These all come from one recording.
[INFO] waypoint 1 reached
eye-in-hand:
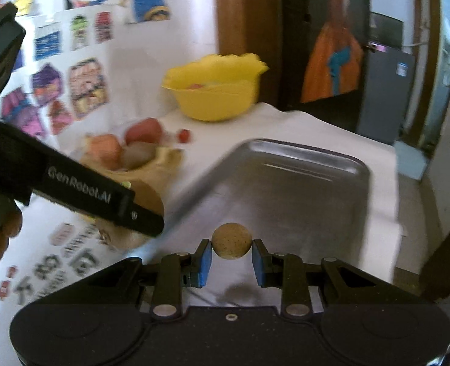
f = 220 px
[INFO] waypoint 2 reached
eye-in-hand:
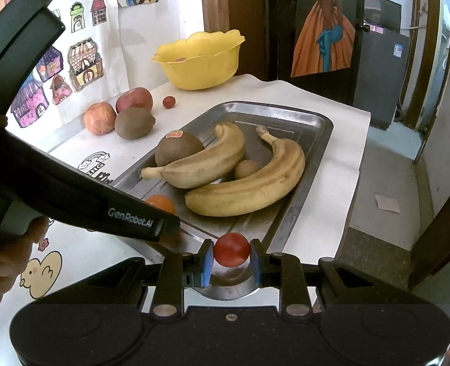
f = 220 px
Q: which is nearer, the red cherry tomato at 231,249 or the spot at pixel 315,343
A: spot at pixel 315,343
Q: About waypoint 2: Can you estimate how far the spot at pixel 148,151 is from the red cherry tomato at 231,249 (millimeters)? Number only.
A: 233
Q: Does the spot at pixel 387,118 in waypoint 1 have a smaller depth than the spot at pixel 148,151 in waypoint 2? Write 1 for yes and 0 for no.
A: 0
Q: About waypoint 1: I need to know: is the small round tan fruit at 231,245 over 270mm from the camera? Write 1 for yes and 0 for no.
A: 0
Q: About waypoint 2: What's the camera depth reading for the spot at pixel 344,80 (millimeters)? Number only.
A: 1091
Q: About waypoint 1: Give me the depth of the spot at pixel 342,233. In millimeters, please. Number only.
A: 207
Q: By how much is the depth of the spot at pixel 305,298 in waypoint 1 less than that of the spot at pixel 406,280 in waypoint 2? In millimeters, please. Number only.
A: 600
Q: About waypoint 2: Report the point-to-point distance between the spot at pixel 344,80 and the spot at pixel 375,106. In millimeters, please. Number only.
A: 623
